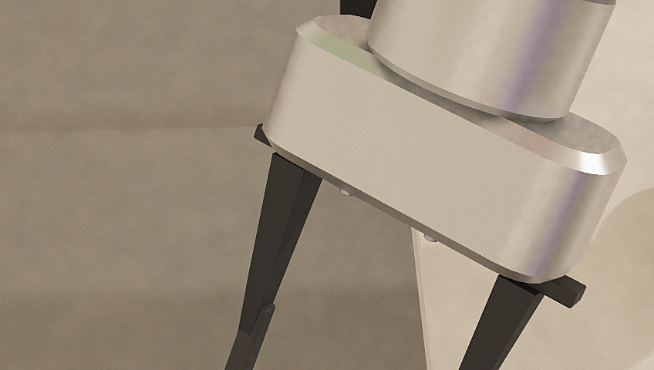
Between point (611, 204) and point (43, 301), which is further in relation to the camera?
point (43, 301)

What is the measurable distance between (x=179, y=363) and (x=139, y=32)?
2.225 feet

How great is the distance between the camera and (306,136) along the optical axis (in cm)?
38.5

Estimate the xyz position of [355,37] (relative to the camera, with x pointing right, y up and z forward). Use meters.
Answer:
(0.010, 0.051, 0.387)

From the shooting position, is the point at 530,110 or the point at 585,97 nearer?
the point at 530,110

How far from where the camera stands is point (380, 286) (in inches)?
66.21

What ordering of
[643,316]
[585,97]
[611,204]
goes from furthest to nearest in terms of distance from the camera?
[585,97], [611,204], [643,316]

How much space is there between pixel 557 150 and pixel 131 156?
1537mm

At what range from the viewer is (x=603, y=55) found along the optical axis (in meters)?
0.950

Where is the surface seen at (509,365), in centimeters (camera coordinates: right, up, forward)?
(12.3, -12.2, 76.6)

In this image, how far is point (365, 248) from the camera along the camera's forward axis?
67.88 inches

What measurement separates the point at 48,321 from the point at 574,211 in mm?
1387

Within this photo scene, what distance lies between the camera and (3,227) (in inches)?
68.68

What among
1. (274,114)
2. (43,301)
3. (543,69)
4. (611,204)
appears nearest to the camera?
(543,69)

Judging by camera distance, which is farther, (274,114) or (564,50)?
(274,114)

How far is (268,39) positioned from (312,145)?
164.0 cm

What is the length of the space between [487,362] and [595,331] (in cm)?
41.6

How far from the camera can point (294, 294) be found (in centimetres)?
167.2

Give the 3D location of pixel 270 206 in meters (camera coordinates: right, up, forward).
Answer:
(-0.021, -0.008, 0.421)

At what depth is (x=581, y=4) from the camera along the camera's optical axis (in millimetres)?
343

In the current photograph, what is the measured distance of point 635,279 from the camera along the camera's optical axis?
0.810 meters

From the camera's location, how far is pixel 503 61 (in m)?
0.345

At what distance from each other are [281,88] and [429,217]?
0.229 ft
